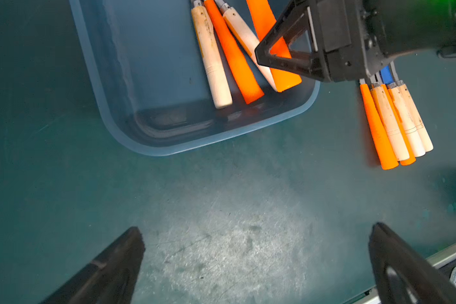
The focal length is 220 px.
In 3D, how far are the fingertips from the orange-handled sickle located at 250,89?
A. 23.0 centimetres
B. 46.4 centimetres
A. 23.0 centimetres
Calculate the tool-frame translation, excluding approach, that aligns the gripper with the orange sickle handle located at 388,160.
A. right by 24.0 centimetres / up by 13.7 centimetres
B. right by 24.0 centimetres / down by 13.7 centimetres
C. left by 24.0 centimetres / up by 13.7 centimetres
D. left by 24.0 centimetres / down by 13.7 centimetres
B. right by 24.0 centimetres / down by 13.7 centimetres
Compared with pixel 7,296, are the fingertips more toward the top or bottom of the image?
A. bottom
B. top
B. top
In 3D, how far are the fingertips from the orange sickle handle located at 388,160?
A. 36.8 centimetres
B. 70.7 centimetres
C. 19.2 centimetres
A. 36.8 centimetres
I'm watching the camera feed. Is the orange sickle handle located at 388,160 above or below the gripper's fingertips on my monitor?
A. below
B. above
B. above
